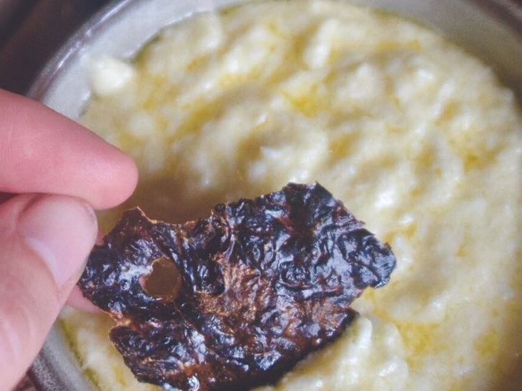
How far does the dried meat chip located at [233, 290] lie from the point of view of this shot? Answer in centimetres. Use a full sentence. From where the picture was taken, the dried meat chip located at [233, 290] is about 16.6cm away.
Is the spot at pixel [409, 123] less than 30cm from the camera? yes
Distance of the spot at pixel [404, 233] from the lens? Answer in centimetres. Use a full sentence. The spot at pixel [404, 233] has a depth from the camera of 17.3cm.
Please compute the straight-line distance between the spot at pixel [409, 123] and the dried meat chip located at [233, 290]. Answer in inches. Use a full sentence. Between the spot at pixel [409, 123] and the dried meat chip located at [233, 290], the distance is 1.7in.
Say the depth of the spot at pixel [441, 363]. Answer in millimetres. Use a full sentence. In this image, the depth of the spot at pixel [441, 363] is roughly 167mm.
